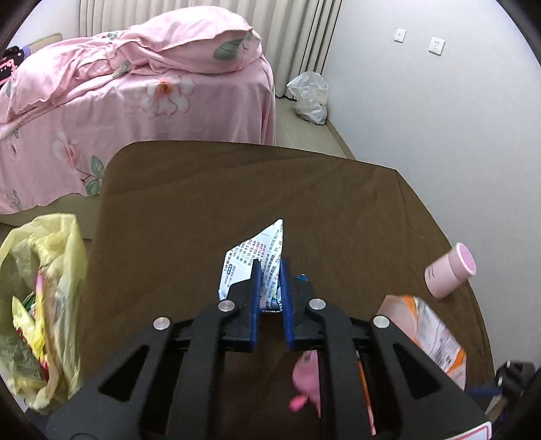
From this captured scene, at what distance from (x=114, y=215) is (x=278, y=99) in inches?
81.10

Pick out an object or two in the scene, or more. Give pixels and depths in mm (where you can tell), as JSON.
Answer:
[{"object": "white plastic bag", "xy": [309, 97], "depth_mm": 1433}, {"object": "brown table", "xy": [203, 189], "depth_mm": 213}, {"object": "white printed wrapper", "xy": [257, 250]}, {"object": "yellow trash bag", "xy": [44, 290]}, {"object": "pink bed", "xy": [135, 87], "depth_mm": 255}]

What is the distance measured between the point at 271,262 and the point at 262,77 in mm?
353

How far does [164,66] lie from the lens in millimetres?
263

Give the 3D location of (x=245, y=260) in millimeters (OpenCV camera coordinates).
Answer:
(-14, 28, 128)

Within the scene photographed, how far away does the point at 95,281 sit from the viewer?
117mm

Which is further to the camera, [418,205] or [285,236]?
[418,205]

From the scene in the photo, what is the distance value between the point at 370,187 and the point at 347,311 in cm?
22.9

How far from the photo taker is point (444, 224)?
1.981ft

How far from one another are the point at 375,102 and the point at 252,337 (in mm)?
1340

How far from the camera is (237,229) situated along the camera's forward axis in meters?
0.19

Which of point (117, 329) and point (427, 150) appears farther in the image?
point (427, 150)

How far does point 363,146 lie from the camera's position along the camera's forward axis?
1159mm

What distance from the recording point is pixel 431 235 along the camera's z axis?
11.15 inches

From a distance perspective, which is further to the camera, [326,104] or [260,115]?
[326,104]

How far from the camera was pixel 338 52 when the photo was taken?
1.30 m

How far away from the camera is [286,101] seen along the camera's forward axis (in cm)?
185.1

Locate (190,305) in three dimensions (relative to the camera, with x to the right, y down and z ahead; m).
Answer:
(-0.057, 0.065, 0.135)
